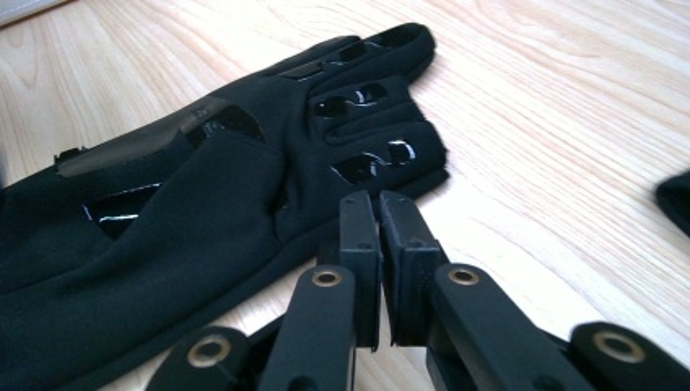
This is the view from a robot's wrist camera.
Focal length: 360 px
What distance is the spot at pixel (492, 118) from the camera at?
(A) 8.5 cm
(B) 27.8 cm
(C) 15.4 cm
(C) 15.4 cm
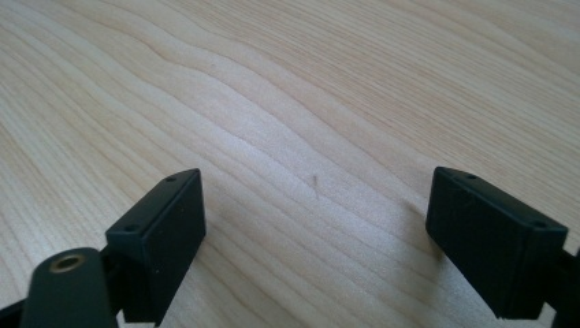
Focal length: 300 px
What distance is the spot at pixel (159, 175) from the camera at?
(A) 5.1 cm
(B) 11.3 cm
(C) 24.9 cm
(B) 11.3 cm
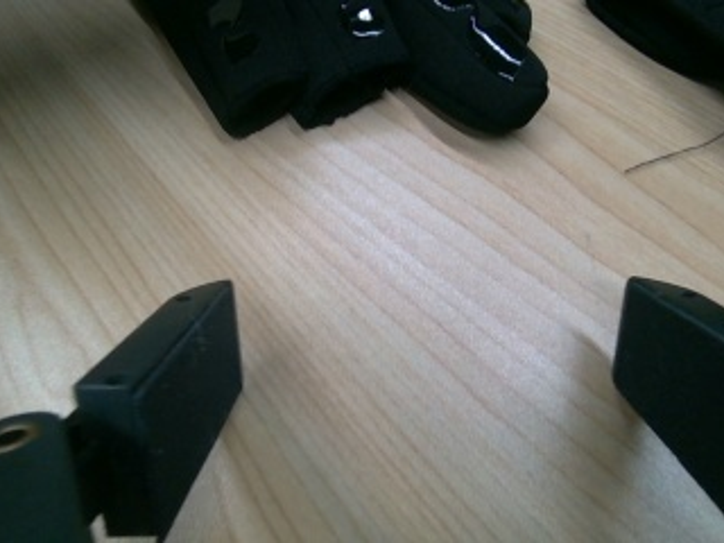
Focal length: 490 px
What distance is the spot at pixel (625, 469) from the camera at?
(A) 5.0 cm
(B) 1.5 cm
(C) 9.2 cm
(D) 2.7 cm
(C) 9.2 cm
